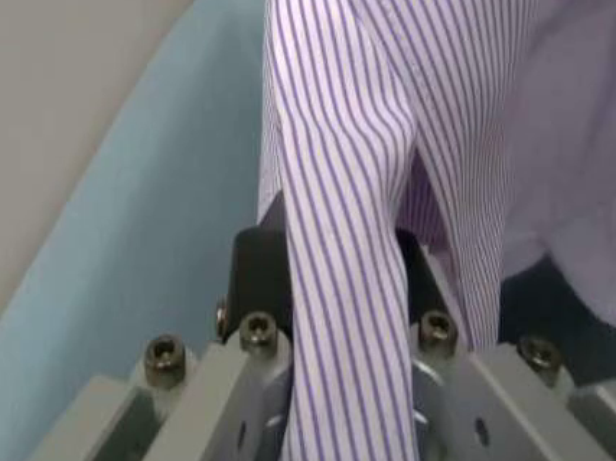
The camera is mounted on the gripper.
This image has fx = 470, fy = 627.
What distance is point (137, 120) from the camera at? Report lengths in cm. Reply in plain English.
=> Maybe 66.2 cm.
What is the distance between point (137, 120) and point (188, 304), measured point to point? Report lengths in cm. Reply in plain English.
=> Estimated: 21.4 cm.
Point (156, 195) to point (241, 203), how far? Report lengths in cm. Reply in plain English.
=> Somewhere around 18.0 cm.
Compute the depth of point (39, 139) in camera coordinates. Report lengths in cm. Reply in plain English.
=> The depth is 57.0 cm.
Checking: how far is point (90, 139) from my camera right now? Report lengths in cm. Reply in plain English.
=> 64.6 cm or so.
